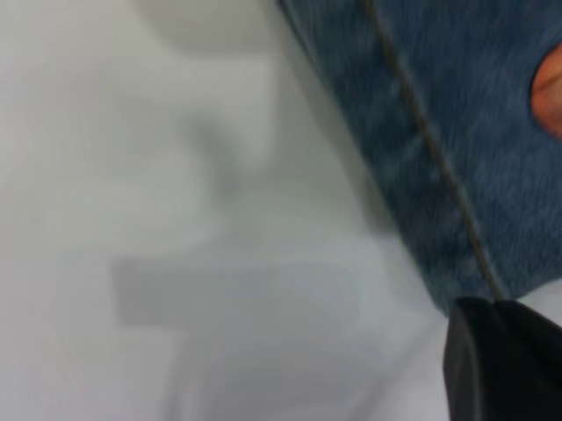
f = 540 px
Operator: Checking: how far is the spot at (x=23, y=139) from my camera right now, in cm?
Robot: Looks like 13.3 cm.
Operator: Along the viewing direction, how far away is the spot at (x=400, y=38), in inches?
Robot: About 4.8 in from the camera.
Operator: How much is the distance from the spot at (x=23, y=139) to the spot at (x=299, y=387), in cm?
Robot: ~10.4 cm
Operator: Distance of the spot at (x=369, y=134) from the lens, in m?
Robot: Maybe 0.132 m.
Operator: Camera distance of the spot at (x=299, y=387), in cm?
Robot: Somewhere near 16.6 cm.
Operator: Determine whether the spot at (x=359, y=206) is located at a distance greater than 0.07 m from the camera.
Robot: Yes
